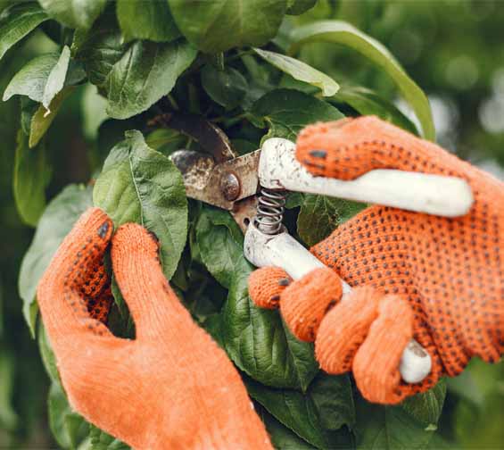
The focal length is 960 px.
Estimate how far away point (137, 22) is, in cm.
62.2
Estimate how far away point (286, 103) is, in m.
0.704
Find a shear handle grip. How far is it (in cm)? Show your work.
Position in the image: (366, 184)
Endpoints: (259, 164), (471, 202)
Apparent span = sqrt((471 - 259)^2 + (202 - 164)^2) = 215 px
Actual span: about 12.2 cm
Distance from the camera = focal length * actual span / apparent span = 960 * 12.2 / 215 = 54.5 cm
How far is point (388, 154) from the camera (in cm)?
54.3
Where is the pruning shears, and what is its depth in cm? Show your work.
Position in the image: (284, 173)
Endpoints: (174, 154), (463, 213)
Apparent span = sqrt((463 - 174)^2 + (213 - 154)^2) = 295 px
Actual span: about 18.9 cm
Distance from the camera = focal length * actual span / apparent span = 960 * 18.9 / 295 = 61.5 cm
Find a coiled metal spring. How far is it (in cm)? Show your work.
Position in the image: (270, 211)
Endpoints: (268, 234), (271, 189)
Apparent span = sqrt((271 - 268)^2 + (234 - 189)^2) = 45 px
Actual span: about 2.9 cm
Distance from the camera = focal length * actual span / apparent span = 960 * 2.9 / 45 = 61.9 cm
